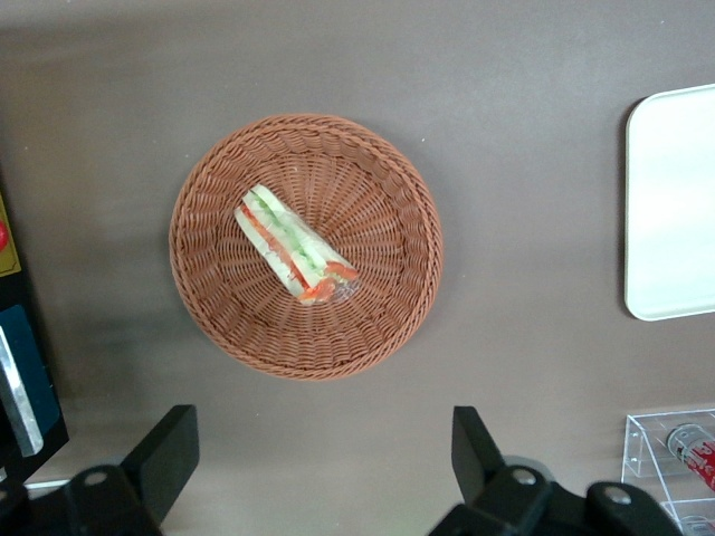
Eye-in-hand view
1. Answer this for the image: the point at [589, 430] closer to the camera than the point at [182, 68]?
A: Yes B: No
B
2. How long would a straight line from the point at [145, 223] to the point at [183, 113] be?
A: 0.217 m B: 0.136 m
B
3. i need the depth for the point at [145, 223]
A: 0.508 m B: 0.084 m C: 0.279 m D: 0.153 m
A
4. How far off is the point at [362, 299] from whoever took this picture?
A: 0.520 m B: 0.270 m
A
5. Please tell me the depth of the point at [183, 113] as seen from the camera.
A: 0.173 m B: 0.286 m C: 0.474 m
C
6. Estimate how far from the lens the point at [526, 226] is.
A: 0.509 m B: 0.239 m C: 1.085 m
A
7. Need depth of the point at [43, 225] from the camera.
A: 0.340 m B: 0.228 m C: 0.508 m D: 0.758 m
C
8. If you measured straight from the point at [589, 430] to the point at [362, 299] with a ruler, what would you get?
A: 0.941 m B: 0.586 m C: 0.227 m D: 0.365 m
D
